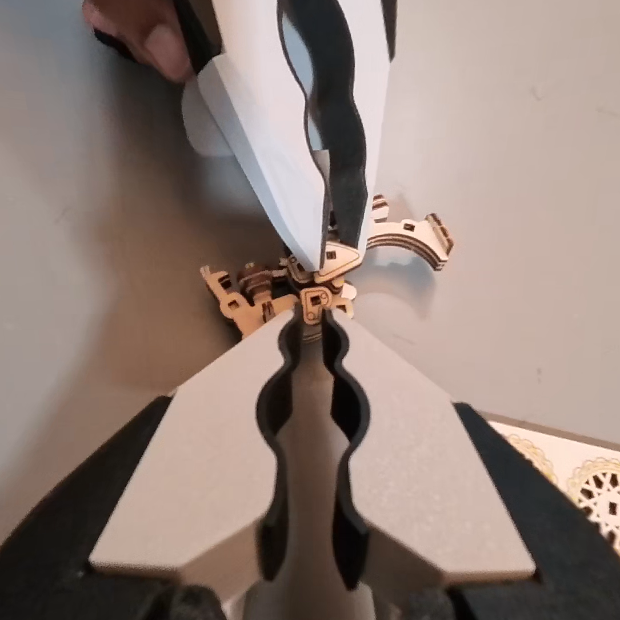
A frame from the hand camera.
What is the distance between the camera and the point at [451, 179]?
20.6 cm
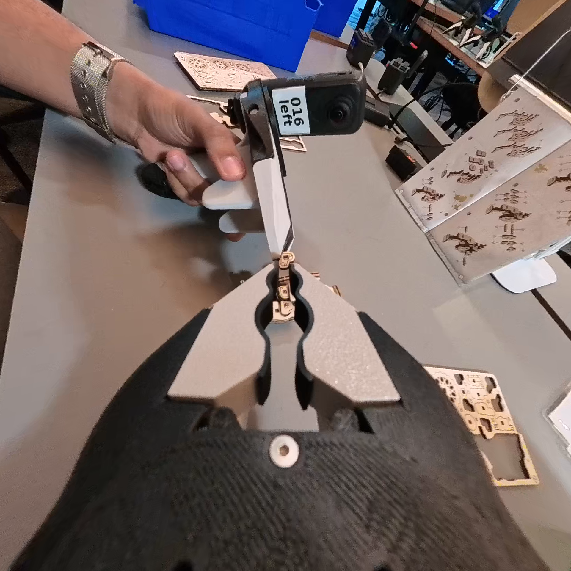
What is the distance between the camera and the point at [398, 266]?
29.7 cm
